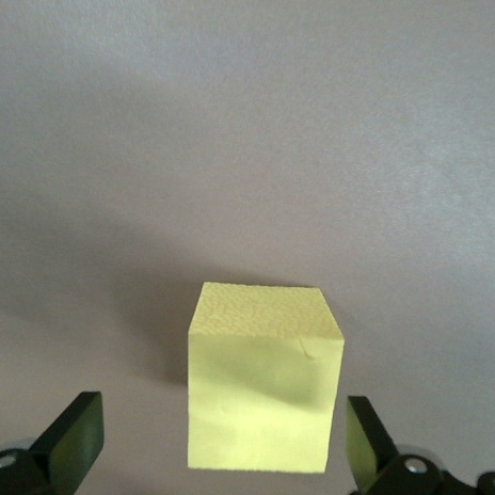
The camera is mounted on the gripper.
1. Give the lateral move that would center the gripper on the yellow block at <260, 379>. Report lengths in m. Positive means left.
-0.014
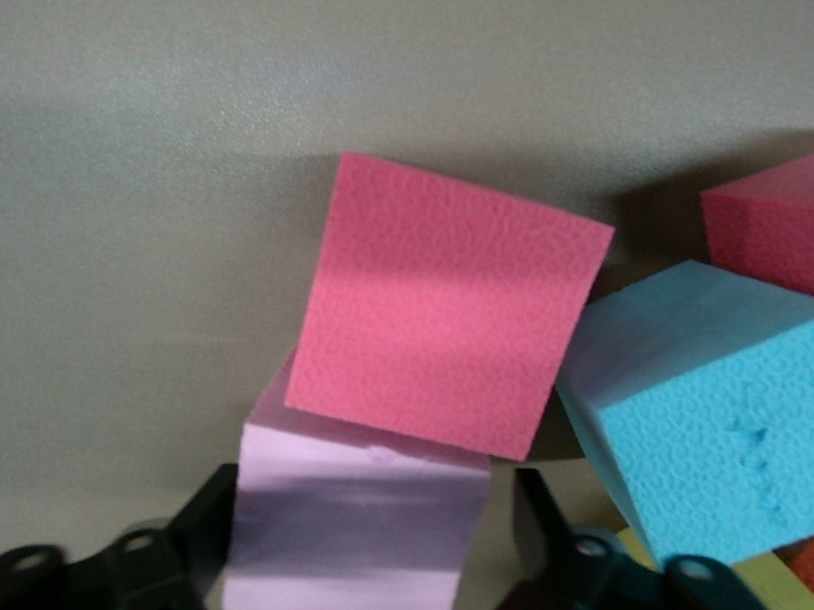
2. Give the lateral move that would center the gripper on the pink block at <445, 311>. Report lengths in m. Use signs: + is left.
-0.018
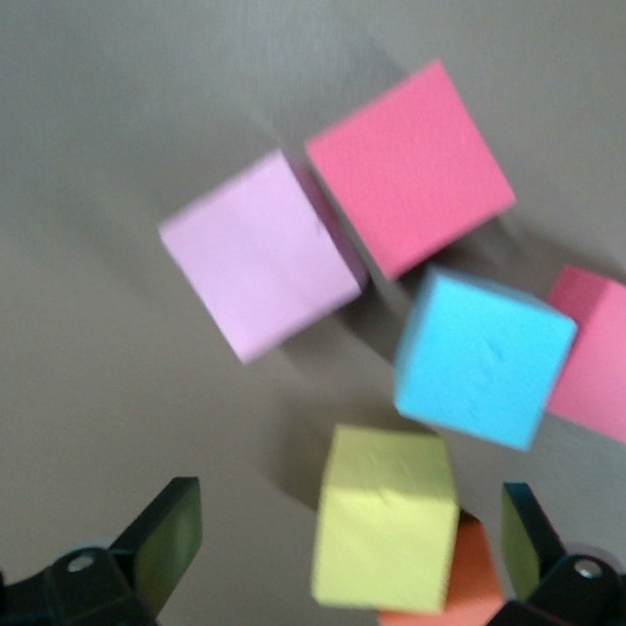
3. Give the lateral move that would center the gripper on the blue block at <485, 360>. Report lengths in m. Count left as positive.
-0.052
